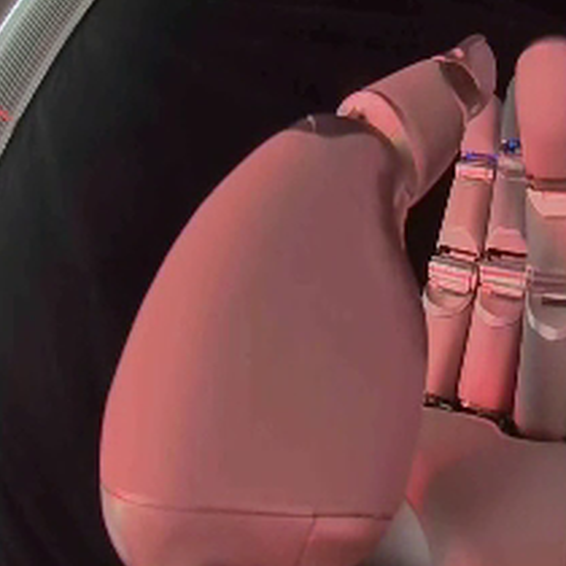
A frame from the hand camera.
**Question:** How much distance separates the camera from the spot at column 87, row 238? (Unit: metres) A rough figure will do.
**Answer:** Approx. 0.86 m.

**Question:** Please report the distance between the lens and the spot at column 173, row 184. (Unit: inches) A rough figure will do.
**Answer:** Approx. 31 in.

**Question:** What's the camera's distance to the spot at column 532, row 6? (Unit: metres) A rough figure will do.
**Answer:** Approx. 0.57 m.

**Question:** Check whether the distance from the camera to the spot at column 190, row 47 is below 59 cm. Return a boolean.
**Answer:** False

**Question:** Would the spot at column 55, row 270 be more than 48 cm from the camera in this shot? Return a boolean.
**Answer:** True

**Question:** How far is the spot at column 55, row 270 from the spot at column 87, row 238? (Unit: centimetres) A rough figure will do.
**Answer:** Approx. 12 cm.

